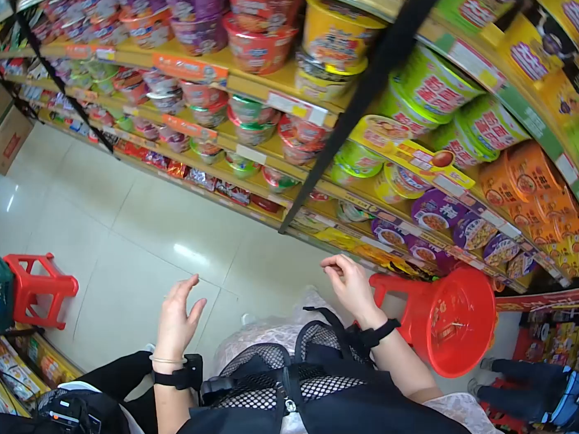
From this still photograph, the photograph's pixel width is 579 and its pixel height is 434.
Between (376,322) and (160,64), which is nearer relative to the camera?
(376,322)

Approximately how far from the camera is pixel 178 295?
38.5 centimetres

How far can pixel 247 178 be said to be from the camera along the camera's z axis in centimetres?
98.2

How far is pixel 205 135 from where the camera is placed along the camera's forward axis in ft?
2.368

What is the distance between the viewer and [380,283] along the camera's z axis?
1364 millimetres

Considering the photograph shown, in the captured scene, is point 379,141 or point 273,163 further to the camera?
point 273,163

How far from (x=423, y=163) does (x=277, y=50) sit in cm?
37.6

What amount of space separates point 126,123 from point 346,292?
3.567 ft

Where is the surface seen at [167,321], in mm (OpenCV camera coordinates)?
(-198, 170, 353)

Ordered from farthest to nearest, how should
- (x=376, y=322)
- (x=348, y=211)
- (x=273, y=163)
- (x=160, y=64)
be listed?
(x=348, y=211) > (x=273, y=163) > (x=160, y=64) > (x=376, y=322)

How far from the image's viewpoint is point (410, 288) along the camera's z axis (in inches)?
44.97

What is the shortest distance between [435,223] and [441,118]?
468 millimetres

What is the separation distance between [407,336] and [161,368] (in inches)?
40.06

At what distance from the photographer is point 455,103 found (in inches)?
12.22

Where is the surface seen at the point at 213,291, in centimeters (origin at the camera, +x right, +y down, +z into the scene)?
(-42.0, 40.8, 130.9)

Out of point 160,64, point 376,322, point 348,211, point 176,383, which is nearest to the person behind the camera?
point 176,383

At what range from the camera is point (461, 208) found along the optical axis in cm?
66.0

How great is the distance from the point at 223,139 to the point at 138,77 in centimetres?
35.3

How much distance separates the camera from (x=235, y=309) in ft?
4.197

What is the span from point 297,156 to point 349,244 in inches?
28.09

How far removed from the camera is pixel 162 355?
0.330 m

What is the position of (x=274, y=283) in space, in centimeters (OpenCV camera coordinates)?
(-8.5, 36.7, 136.0)
